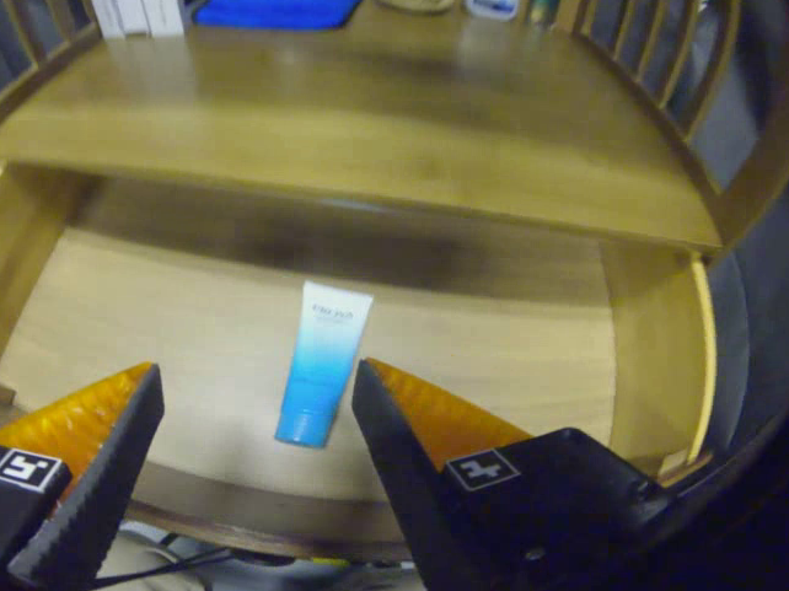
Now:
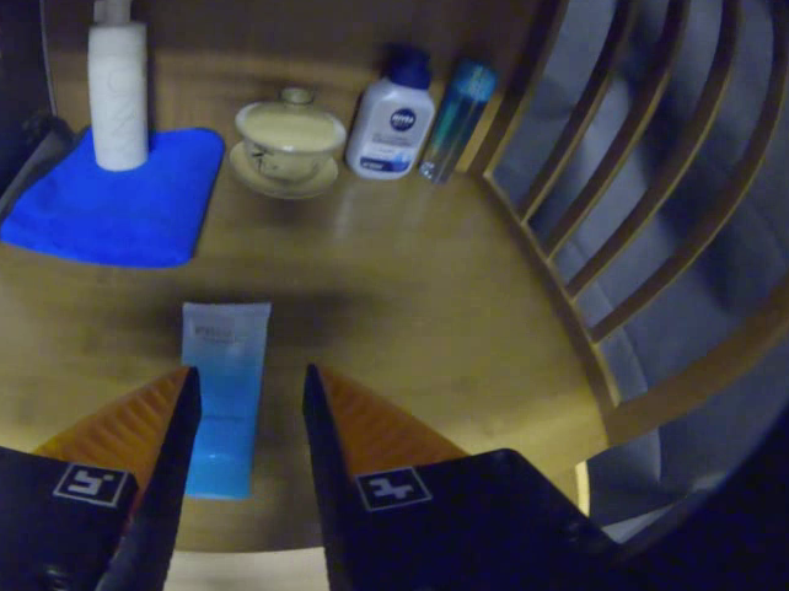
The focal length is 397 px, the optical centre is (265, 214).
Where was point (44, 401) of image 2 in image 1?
[224, 82]
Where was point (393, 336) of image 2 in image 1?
[486, 77]
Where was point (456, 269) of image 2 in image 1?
[539, 65]
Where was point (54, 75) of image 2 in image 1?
out of view
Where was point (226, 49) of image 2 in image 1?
out of view
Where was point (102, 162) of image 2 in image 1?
out of view
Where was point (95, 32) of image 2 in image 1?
out of view
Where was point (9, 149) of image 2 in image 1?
out of view
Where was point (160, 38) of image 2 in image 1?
out of view
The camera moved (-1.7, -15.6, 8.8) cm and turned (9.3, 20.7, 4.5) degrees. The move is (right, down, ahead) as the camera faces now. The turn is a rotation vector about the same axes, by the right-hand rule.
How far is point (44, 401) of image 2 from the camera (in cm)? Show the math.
In image 1: (224, 82)
Lens distortion: too large to triangulate
Estimated depth: about 14.5 cm
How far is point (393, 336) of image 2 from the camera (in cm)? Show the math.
In image 1: (486, 77)
Lens distortion: too large to triangulate
Estimated depth: about 20.3 cm
